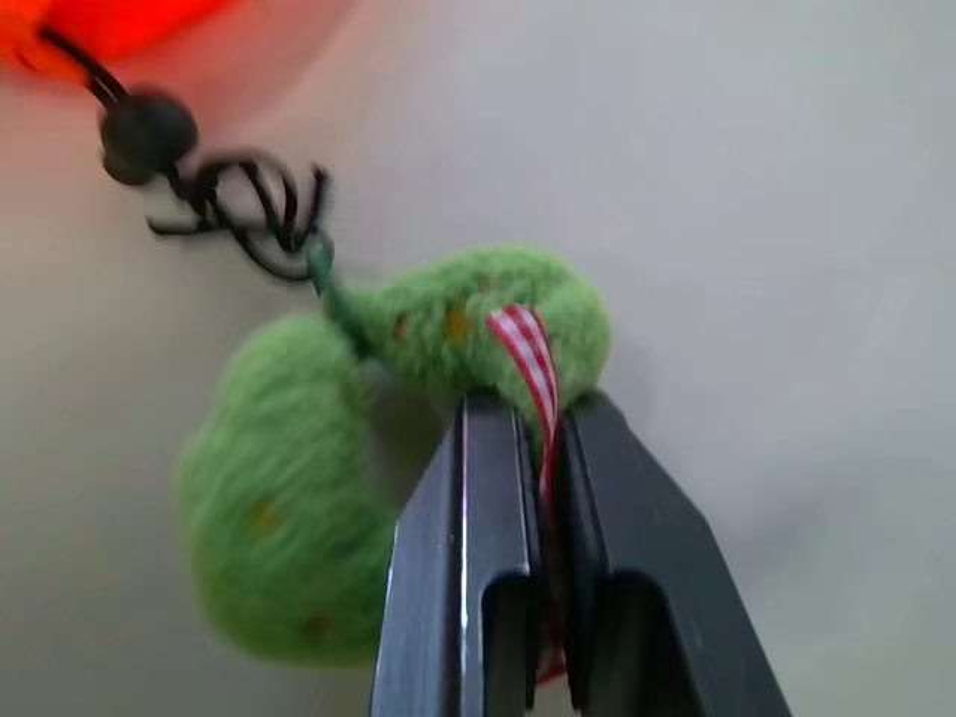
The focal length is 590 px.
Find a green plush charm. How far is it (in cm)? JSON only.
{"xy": [287, 522], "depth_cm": 7.7}
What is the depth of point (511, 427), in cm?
7.7
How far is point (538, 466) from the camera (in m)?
0.077
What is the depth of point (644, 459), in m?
0.070
